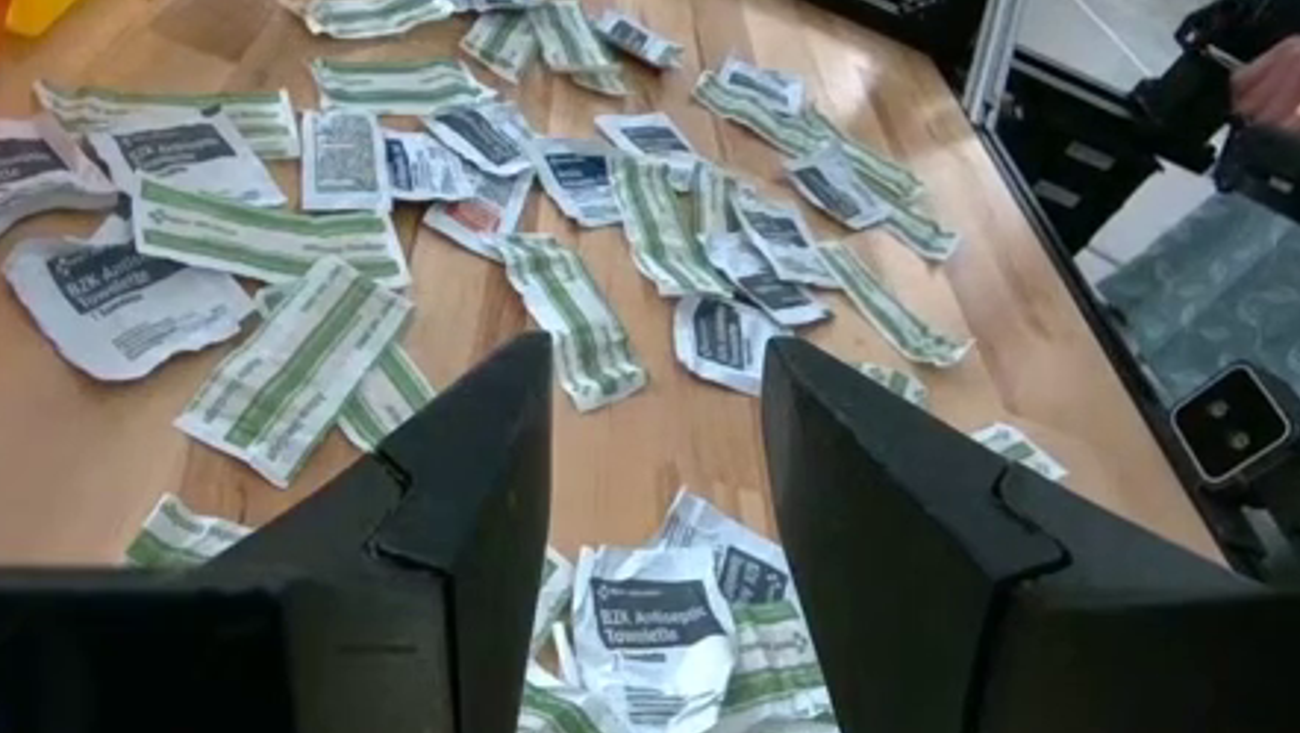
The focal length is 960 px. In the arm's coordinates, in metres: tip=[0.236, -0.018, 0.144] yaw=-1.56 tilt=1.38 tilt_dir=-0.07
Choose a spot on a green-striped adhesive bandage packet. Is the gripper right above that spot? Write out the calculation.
Green-striped adhesive bandage packet: pixel (260, 413)
Spot straight below the gripper: below the picture
Offset right in the picture: about -0.049 m
Offset up in the picture: about 0.117 m
Picture right, in the arm's axes = (cos(yaw), sin(yaw)) = (cos(-1.56), sin(-1.56)) = (0.011, -1.000)
Picture up, in the arm's axes = (-sin(yaw), cos(yaw)) = (1.000, 0.011)
Move = offset right * picture right + offset up * picture up = -0.049 * (0.011, -1.000) + 0.117 * (1.000, 0.011) = (0.116, 0.050) m
Goal = tip + move = (0.236, -0.018) + (0.116, 0.050) = (0.352, 0.032) m
Distance to move = sqrt(0.116^2 + 0.050^2) = 0.126 m
Lined up (within 0.02 m)? 0.126 >= 0.02, so no
